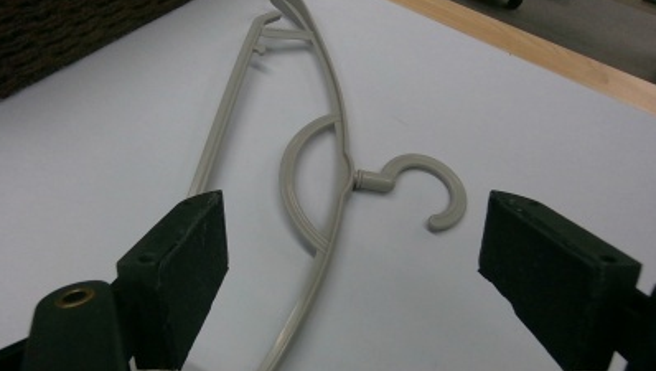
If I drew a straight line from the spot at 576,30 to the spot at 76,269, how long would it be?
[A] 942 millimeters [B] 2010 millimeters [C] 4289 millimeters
B
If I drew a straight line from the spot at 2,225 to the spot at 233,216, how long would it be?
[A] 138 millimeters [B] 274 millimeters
A
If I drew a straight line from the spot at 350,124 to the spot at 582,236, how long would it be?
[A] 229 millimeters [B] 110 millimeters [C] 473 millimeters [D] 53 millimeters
A
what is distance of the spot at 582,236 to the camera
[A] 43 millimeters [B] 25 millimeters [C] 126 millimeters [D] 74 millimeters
D
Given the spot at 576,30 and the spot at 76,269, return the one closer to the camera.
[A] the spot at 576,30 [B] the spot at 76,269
B
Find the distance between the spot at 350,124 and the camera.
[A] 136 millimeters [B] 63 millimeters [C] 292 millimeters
C
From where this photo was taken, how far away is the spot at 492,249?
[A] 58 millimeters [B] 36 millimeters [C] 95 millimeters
C
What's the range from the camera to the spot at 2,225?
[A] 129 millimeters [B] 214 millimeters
B
